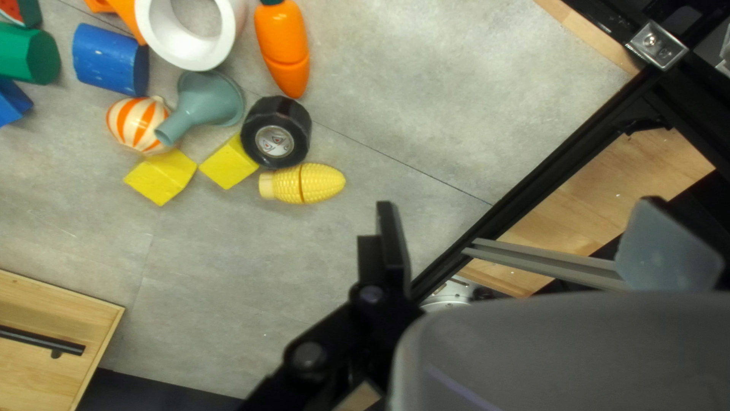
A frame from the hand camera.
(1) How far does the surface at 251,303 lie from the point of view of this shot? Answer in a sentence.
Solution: The surface at 251,303 sits 22.3 inches from the camera.
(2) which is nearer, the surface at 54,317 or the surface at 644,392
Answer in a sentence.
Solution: In the depth comparison of the surface at 54,317 and the surface at 644,392, the closer one is the surface at 644,392.
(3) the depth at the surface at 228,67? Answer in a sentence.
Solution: The camera is separated from the surface at 228,67 by 12.8 inches.
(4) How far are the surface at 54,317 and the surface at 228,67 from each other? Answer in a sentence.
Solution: From the surface at 54,317 to the surface at 228,67 it is 17.4 inches.
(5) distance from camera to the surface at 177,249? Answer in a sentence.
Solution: The distance between the camera and the surface at 177,249 comes out to 19.3 inches.
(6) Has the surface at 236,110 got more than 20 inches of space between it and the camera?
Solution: No.
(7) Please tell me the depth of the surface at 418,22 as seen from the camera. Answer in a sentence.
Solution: From the lens, the surface at 418,22 is about 11.8 inches away.
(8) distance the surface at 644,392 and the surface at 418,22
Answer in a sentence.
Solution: From the surface at 644,392 to the surface at 418,22 it is 11.3 inches.
